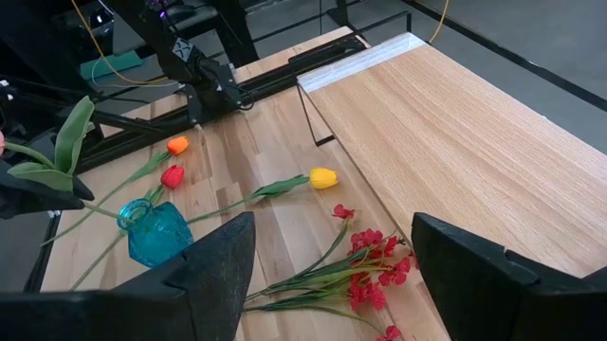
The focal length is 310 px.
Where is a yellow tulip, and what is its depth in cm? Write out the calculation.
Location: (323, 176)
Edges: (310, 178), (337, 178)
Size in the image = 337 − 310 = 27 px
Actual size ≈ 4.3 cm
Depth = focal length × actual size / size in the image = 310 × 4.3 / 27 = 49.4 cm
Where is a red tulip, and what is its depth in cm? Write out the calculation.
Location: (172, 178)
Edges: (167, 187), (178, 165)
Size in the image = √((178 − 167)² + (187 − 165)²) = 25 px
Actual size ≈ 4.4 cm
Depth = focal length × actual size / size in the image = 310 × 4.4 / 25 = 54.6 cm
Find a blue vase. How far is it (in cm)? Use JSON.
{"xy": [158, 231], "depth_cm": 40.7}
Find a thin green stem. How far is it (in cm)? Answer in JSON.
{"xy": [20, 148], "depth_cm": 28.4}
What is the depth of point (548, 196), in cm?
26.4
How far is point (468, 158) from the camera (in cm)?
30.8
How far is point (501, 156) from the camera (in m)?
0.301
